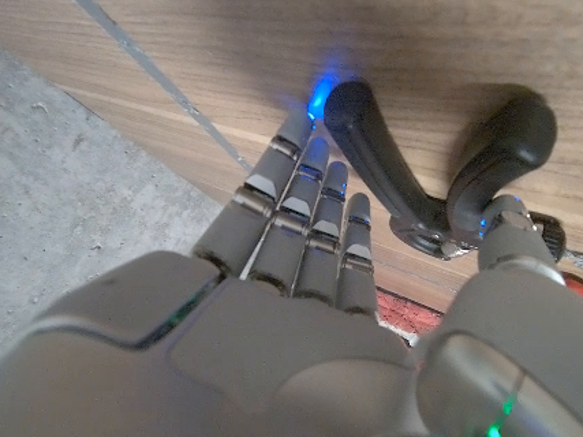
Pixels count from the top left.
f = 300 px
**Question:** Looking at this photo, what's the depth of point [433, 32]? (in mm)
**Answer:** 89 mm from the camera.

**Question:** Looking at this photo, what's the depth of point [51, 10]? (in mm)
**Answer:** 207 mm from the camera.

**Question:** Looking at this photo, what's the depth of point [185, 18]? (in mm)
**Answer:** 148 mm from the camera.

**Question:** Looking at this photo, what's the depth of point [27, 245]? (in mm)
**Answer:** 387 mm from the camera.

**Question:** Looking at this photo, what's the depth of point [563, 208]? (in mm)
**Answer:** 126 mm from the camera.

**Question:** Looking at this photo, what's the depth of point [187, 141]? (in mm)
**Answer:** 321 mm from the camera.

